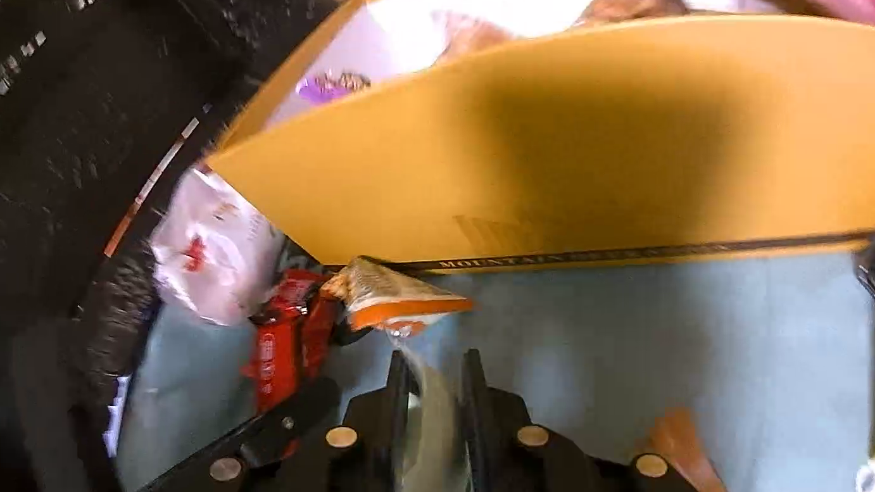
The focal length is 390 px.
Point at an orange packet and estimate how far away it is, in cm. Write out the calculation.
Location: (392, 300)
Edges: (385, 329), (406, 274)
Apparent size = sqrt((406 - 385)^2 + (329 - 274)^2) = 59 px
Actual size: about 3.0 cm
Distance = focal length * actual size / apparent size = 390 * 3.0 / 59 = 19.8 cm
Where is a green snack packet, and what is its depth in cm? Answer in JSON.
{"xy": [436, 458], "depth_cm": 10.1}
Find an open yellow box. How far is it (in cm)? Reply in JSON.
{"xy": [568, 154], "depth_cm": 11.6}
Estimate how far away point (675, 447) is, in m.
0.112
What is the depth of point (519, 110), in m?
0.106
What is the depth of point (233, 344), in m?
0.271
